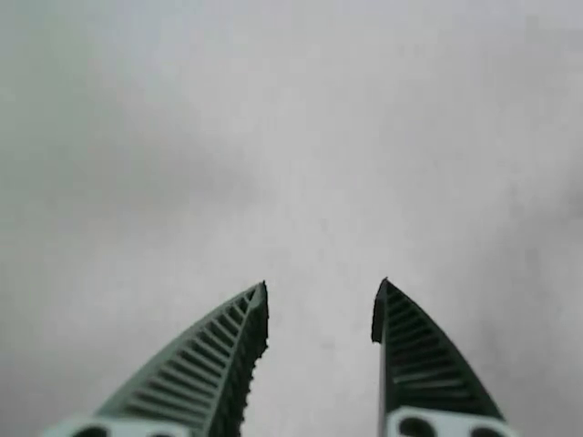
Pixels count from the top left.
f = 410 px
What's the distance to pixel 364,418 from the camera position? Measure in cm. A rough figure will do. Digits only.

20

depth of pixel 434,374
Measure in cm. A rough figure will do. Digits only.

9

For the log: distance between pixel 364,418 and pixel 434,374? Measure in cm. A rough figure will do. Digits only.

12

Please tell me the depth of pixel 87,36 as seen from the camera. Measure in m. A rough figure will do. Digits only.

0.19

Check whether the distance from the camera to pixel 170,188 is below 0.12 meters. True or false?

False

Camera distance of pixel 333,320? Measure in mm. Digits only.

197

